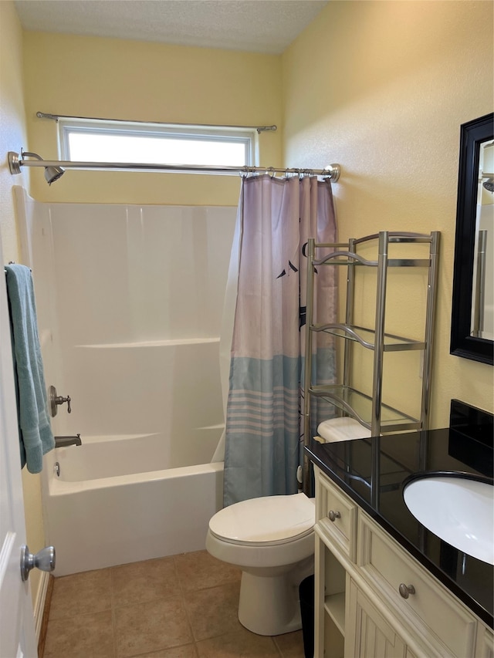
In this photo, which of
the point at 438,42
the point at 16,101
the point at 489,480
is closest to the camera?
the point at 489,480

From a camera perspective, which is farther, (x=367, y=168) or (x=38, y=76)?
(x=38, y=76)

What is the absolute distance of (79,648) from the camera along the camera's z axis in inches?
71.7

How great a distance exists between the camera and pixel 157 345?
9.87 ft

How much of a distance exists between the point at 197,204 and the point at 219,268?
426 mm

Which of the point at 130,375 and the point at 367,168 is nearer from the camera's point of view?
the point at 367,168

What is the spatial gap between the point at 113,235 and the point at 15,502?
7.15 ft

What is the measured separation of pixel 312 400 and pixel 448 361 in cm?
88

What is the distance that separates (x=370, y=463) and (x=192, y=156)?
2.35 m

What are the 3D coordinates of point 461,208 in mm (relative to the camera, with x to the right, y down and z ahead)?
(653, -367, 1457)

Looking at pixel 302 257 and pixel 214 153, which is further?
pixel 214 153

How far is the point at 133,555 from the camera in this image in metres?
2.32

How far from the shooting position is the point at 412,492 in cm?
121

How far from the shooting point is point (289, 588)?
1920mm

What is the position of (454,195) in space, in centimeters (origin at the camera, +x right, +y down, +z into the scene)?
(66, -42, 152)

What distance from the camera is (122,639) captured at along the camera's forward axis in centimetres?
186

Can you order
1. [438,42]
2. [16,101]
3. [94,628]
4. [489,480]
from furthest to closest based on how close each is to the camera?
1. [16,101]
2. [94,628]
3. [438,42]
4. [489,480]

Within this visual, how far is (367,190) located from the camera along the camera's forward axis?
2021mm

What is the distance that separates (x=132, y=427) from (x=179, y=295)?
0.88 m

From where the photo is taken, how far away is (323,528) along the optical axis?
138 centimetres

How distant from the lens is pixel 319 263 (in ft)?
6.63

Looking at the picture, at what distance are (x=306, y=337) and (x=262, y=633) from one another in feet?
4.01

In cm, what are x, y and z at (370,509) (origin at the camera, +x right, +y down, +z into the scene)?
(28, 41, 109)
